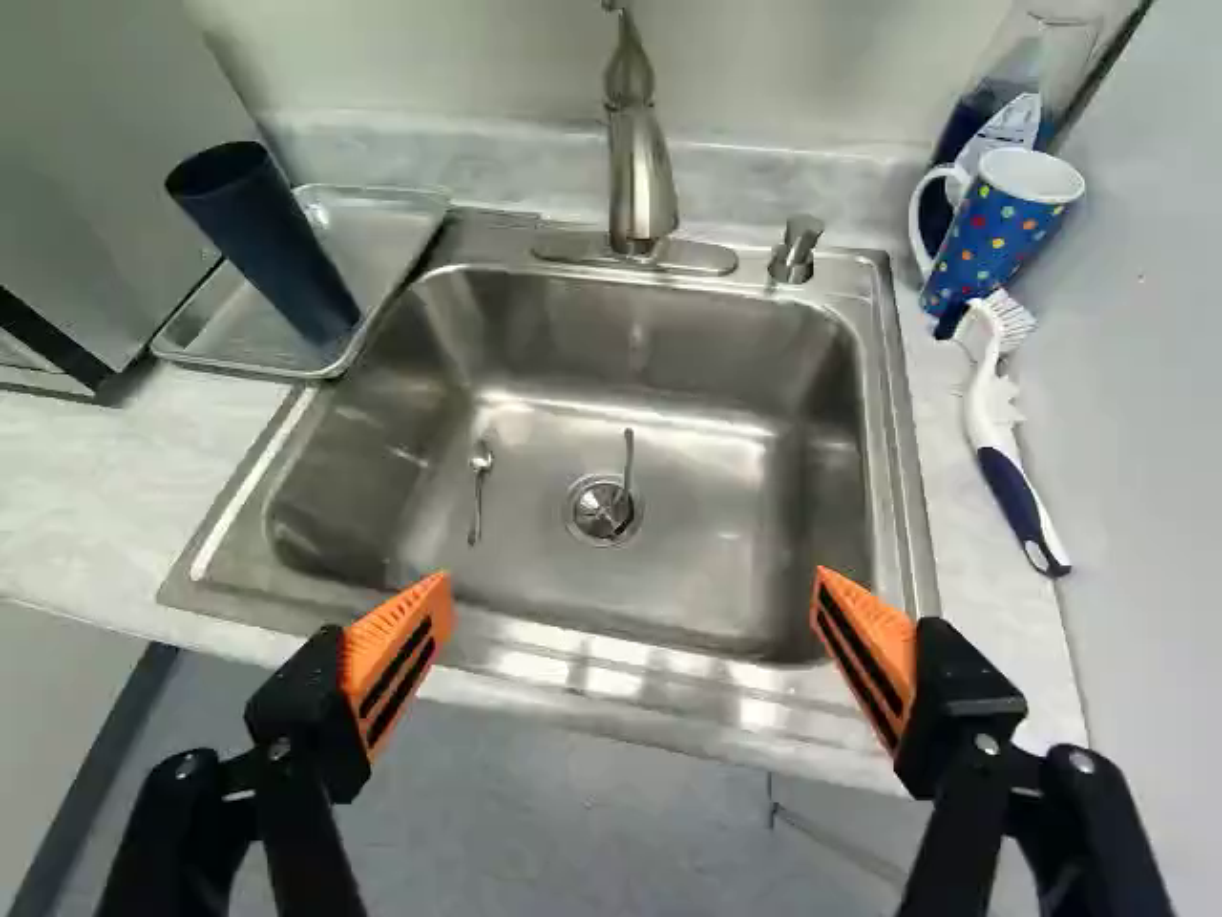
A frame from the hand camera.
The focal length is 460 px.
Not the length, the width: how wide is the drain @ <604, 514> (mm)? about 111 millimetres
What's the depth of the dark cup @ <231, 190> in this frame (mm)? about 360 millimetres
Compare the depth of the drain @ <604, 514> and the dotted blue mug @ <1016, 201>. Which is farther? the drain
